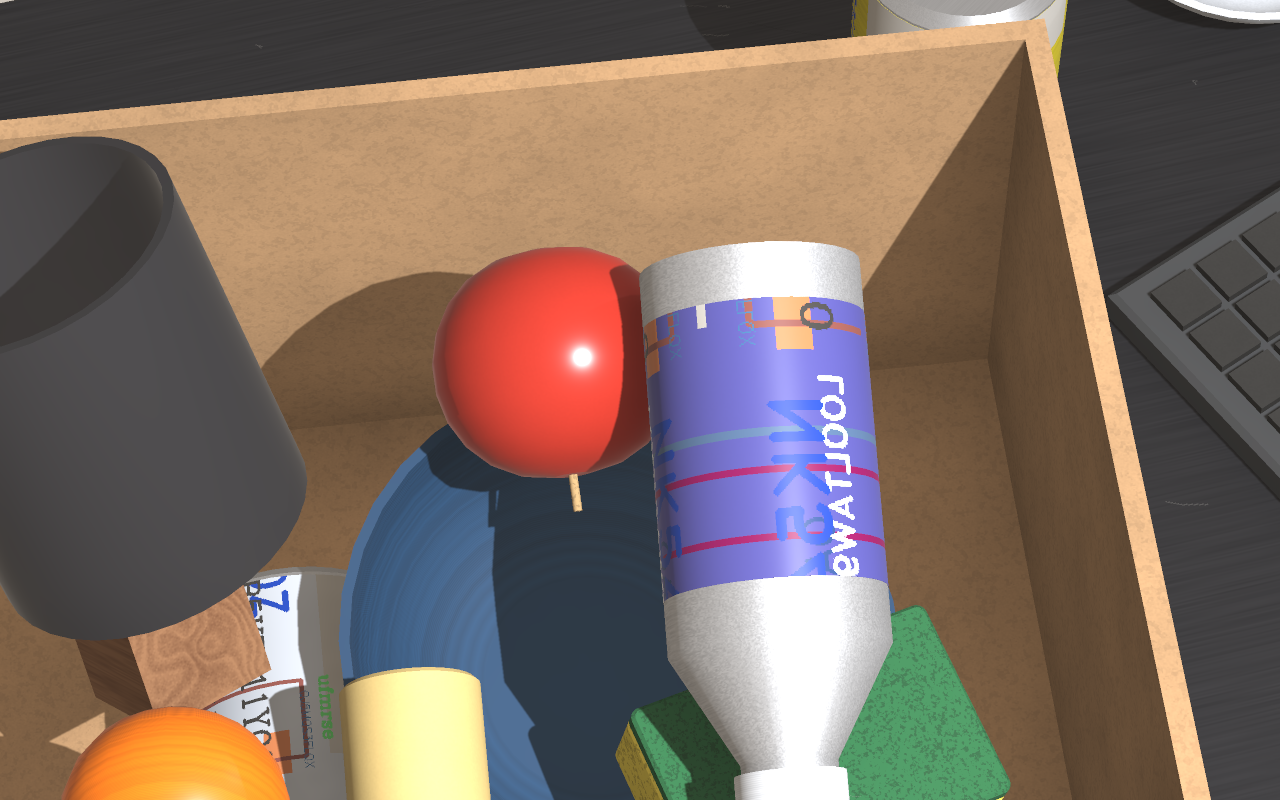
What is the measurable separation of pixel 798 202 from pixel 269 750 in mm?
228

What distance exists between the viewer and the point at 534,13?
1348mm

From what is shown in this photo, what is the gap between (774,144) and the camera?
45.52 inches

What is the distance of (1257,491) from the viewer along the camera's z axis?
4.083 feet

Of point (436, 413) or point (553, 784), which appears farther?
point (436, 413)

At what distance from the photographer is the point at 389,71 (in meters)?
1.336

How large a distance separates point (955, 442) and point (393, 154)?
0.221 metres

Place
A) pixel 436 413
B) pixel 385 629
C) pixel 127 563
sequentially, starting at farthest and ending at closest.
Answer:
pixel 436 413, pixel 385 629, pixel 127 563

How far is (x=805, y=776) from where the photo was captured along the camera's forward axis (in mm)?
1035

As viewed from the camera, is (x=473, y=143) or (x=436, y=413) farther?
(x=436, y=413)

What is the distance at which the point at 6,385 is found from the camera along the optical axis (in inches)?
40.01

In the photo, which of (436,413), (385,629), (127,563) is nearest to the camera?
(127,563)

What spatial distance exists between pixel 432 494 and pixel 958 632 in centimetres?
17.8

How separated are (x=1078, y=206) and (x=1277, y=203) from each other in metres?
0.209

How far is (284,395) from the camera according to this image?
123.9 centimetres

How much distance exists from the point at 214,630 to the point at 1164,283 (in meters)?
0.347

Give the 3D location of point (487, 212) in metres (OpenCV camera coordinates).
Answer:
(-0.045, -0.055, 1.169)

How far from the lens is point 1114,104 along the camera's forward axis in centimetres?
132.5

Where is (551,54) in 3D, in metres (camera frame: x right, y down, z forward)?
(-0.030, -0.116, 1.339)

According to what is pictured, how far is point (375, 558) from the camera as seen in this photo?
1.128 m

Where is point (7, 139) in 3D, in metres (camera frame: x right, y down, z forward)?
(-0.177, -0.073, 1.112)

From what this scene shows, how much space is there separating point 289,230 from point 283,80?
0.179 m
